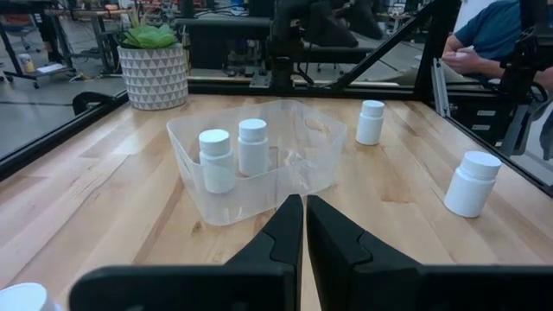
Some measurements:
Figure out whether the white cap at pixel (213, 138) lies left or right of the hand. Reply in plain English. Left!
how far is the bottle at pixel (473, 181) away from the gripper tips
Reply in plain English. I estimate 29.2 cm.
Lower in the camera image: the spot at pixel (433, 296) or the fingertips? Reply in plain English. In the camera image, the spot at pixel (433, 296) appears lower than the fingertips.
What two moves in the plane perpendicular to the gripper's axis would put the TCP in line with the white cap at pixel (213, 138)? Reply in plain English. Shift 8.4 cm to the left and 3.1 cm down.
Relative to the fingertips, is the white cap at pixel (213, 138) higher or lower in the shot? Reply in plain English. The white cap at pixel (213, 138) is higher in the shot.
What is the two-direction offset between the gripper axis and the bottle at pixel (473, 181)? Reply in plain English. The alignment correction needed for the bottle at pixel (473, 181) in the gripper's frame is 20.9 cm to the right and 7.6 cm down.
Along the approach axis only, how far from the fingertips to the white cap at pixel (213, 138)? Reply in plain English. Roughly 20.8 cm.
